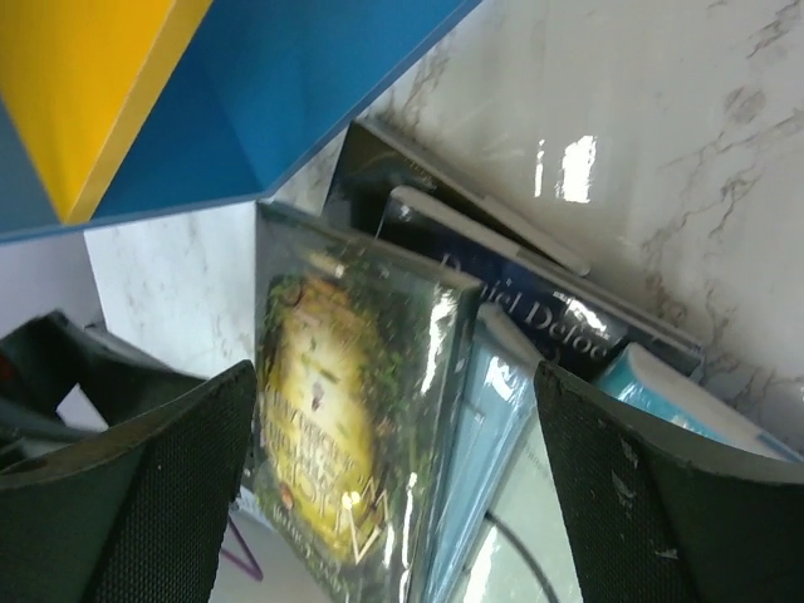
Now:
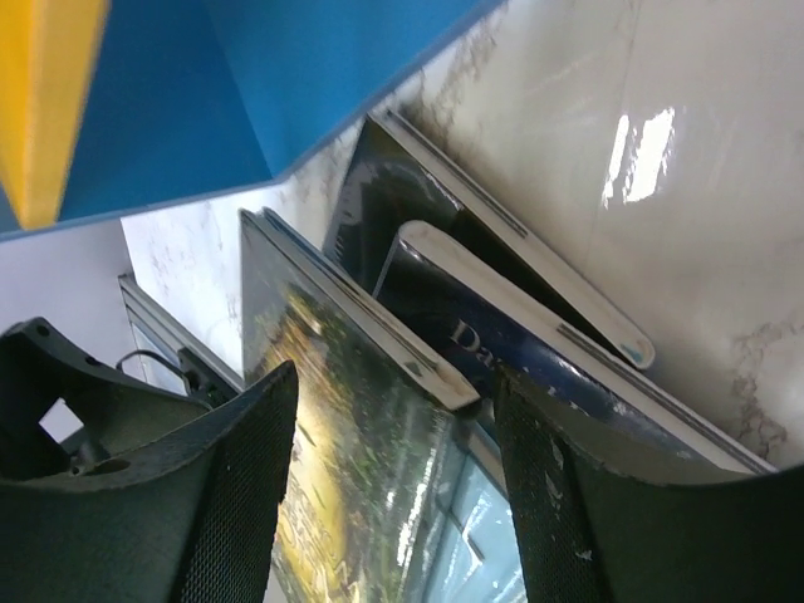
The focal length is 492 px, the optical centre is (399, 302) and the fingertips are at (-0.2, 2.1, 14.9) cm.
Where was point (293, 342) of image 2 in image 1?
[315, 295]
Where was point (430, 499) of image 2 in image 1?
[449, 374]
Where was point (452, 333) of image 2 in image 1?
[441, 261]
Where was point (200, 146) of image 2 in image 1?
[204, 163]
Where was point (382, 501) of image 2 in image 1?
[409, 394]
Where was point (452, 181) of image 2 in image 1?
[424, 163]
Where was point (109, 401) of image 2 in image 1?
[123, 385]
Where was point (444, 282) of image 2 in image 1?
[429, 226]
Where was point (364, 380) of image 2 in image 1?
[389, 295]
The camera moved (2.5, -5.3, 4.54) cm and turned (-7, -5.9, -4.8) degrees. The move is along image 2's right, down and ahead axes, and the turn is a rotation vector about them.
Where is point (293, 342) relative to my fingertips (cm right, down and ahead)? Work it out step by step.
In image 1: (315, 295)
Lens distortion: small
With the camera's turn undone = (315, 295) rotated by (7, 5.9, 4.8) degrees = (369, 230)
Disparity in y = 230 - 342 = -112 px
Pixels from centre = 230 - 302 = -72 px
Depth = (focal length * move down - pixels from centre * move ahead) / disparity = (492 * (-5.3) - (-72) * 4.54) / (-112) = (-2607.6 - (-326.88)) / (-112) = -2280.72 / (-112) = 20.4 cm
Right of the camera = (x - centre x) * depth / focal length = (293 - 399) * 20.4 / 492 = -4.4 cm
Down from the camera = (y - centre y) * depth / focal length = (342 - 302) * 20.4 / 492 = 1.7 cm
Offset = (right, down, depth) - fingertips = (-4.4, 1.7, 20.4) - (-0.2, 2.1, 14.9) = (-4.2, -0.4, 5.5) cm
If I closed now, would that point be between the fingertips? no
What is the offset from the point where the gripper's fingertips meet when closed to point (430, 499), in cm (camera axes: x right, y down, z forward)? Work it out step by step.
In image 1: (449, 374)
Lens distortion: small
With the camera's turn undone = (449, 374) rotated by (7, 5.9, 4.8) degrees = (496, 320)
Disparity in y = 320 - 499 = -179 px
Pixels from centre = 320 - 302 = 18 px
Depth = (focal length * move down - pixels from centre * move ahead) / disparity = (492 * (-5.3) - 18 * 4.54) / (-179) = (-2607.6 - 81.72) / (-179) = -2689.32 / (-179) = 15.0 cm
Right of the camera = (x - centre x) * depth / focal length = (430 - 399) * 15.0 / 492 = 0.9 cm
Down from the camera = (y - centre y) * depth / focal length = (499 - 302) * 15.0 / 492 = 6.0 cm
Offset = (right, down, depth) - fingertips = (0.9, 6.0, 15.0) - (-0.2, 2.1, 14.9) = (1.1, 3.9, 0.1) cm
If I closed now, would that point be between the fingertips? no
